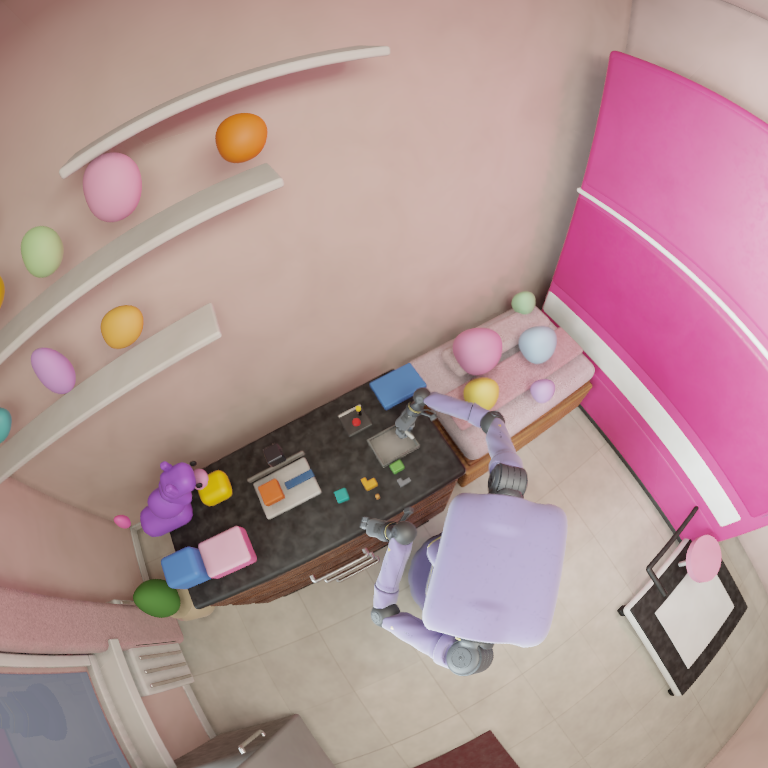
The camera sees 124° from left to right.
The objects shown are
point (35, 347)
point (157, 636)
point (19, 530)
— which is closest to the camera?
point (35, 347)

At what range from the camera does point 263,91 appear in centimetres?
75.5

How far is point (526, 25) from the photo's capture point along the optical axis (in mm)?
821

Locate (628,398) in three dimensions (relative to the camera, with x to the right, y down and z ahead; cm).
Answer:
(154.6, 9.2, 186.9)

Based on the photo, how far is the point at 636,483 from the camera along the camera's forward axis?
2.037 metres

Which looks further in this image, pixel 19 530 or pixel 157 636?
pixel 157 636

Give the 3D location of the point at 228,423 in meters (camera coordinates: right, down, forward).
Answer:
(-0.873, 0.222, 1.848)

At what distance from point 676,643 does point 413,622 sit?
209.8cm

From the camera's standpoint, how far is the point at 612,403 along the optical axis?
6.648 ft

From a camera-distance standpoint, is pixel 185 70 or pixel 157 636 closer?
pixel 185 70

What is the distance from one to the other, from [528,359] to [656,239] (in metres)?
0.994

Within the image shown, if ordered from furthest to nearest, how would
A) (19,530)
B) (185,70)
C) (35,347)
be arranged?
(19,530) > (35,347) > (185,70)

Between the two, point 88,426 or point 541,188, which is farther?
point 541,188

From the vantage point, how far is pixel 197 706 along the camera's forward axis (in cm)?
140.6

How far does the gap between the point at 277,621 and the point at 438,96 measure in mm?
2818

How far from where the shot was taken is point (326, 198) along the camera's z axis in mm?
1173

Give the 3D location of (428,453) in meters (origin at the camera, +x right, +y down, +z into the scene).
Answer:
(0.186, 0.290, 1.451)

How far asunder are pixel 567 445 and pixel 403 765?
2.431 m

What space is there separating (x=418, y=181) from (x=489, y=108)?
0.472m

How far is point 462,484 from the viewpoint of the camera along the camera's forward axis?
206.7 centimetres

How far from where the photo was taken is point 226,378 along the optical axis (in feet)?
5.231

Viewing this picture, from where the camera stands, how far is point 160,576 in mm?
1941

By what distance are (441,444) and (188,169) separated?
1394 millimetres
